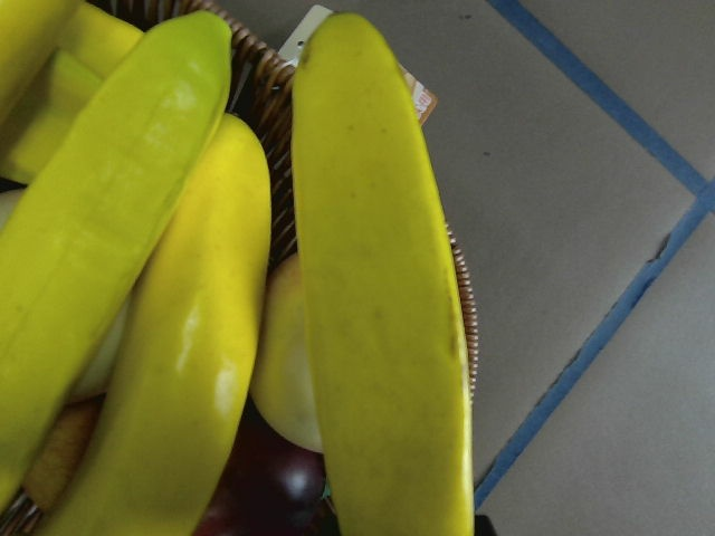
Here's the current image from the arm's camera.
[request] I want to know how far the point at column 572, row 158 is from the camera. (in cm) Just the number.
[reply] 25.9
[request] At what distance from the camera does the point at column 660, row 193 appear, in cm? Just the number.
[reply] 26.7
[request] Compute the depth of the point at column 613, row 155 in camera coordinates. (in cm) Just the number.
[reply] 26.2
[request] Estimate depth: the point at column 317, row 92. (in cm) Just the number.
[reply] 12.5
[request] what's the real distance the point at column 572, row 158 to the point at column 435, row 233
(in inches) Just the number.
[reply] 7.0
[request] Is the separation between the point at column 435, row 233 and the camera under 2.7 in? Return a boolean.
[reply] False
